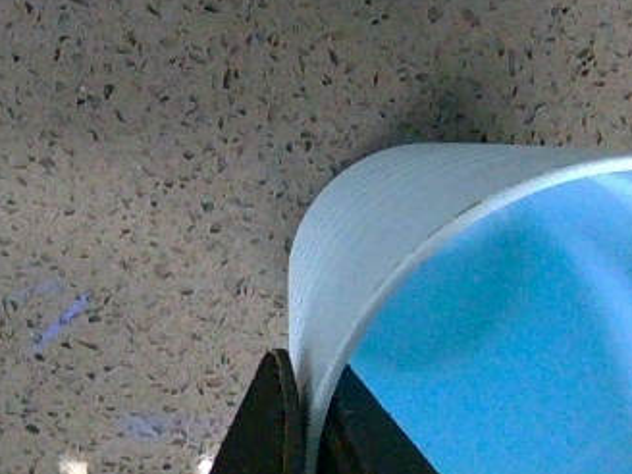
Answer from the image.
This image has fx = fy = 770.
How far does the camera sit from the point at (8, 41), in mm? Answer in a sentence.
The point at (8, 41) has a depth from the camera of 155 millimetres.
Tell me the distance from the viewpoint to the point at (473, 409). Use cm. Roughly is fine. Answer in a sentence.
From where the picture was taken, the point at (473, 409) is about 16 centimetres away.
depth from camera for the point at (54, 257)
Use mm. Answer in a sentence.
The point at (54, 257) has a depth from the camera of 165 millimetres.
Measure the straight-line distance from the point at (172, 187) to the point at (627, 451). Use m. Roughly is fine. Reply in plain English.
Straight-line distance, the point at (172, 187) to the point at (627, 451): 0.10 metres.
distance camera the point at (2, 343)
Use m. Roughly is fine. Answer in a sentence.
In camera coordinates, the point at (2, 343) has a depth of 0.17 metres.
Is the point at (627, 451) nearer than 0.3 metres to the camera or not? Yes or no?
Yes.
